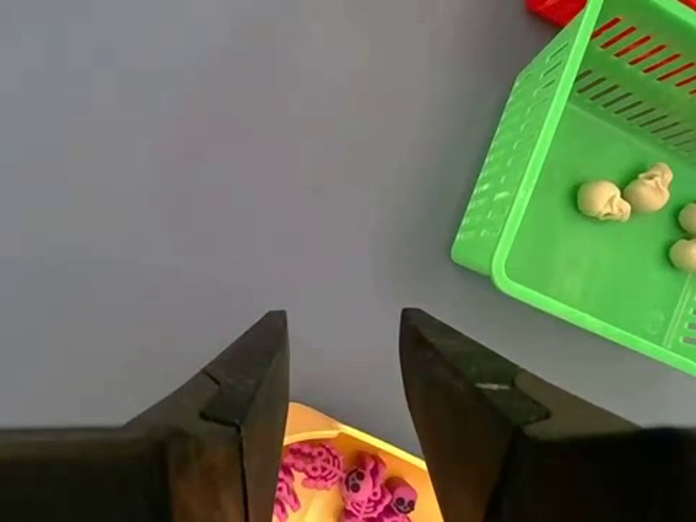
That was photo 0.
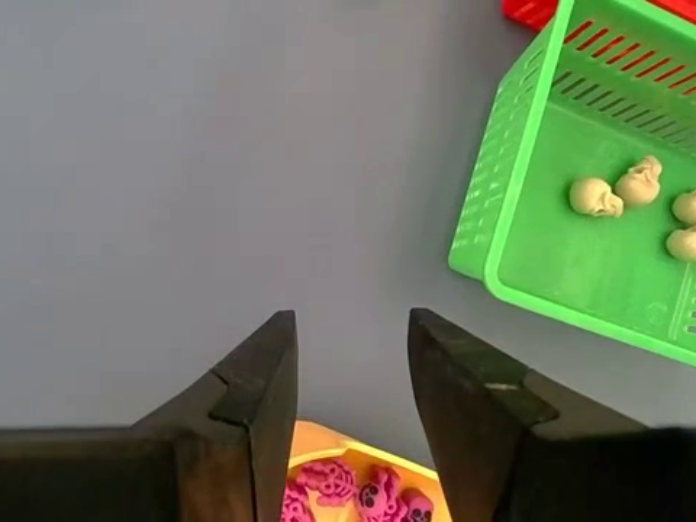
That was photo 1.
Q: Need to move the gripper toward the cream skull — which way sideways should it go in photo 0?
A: Right.
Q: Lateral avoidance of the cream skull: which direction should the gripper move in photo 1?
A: Left.
